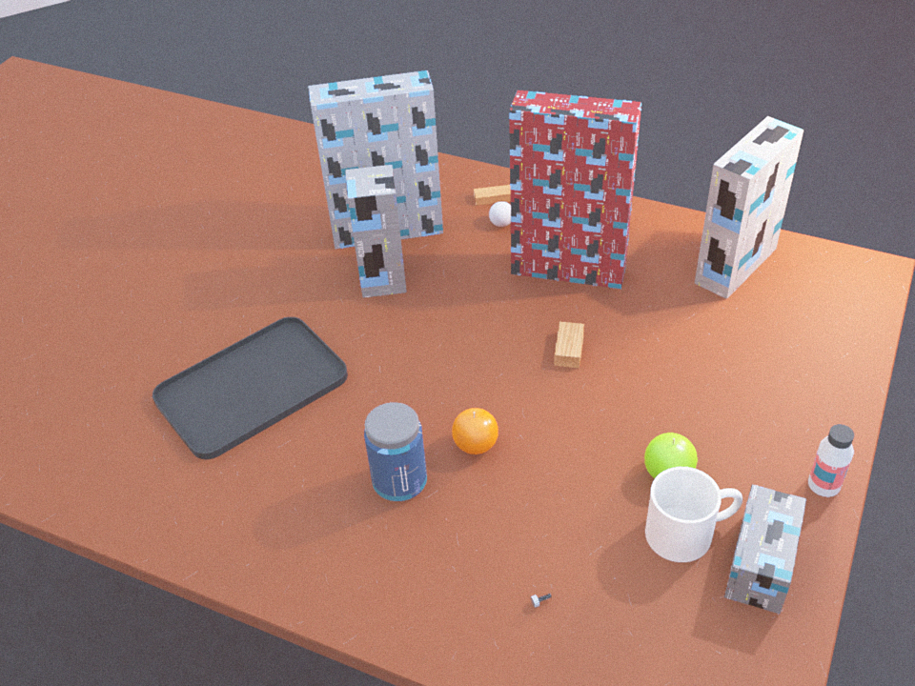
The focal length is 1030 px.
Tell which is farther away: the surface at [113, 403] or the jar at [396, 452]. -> It would be the surface at [113, 403].
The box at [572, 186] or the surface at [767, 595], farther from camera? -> The box at [572, 186] is further away.
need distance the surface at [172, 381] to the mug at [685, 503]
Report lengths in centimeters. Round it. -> Just about 77 cm.
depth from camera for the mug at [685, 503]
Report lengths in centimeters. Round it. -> The mug at [685, 503] sits about 134 cm away.
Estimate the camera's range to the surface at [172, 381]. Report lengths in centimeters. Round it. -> 155 cm, roughly.
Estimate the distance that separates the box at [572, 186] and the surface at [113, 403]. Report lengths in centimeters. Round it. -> Roughly 75 cm in a straight line.
